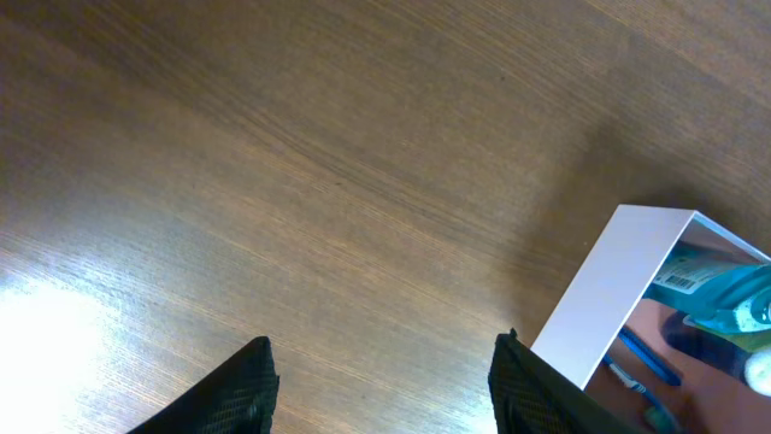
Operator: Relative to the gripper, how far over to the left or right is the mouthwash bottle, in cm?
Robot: right: 25.9 cm
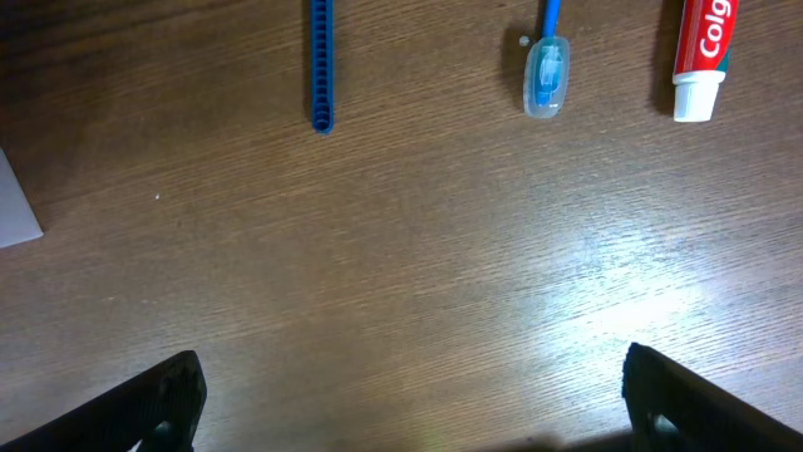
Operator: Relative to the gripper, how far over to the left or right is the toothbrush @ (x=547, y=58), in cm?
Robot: right: 7.2 cm
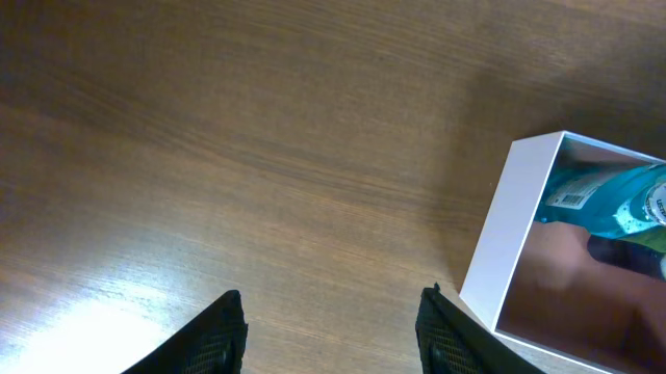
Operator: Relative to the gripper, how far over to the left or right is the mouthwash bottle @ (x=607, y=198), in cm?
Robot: right: 21.8 cm
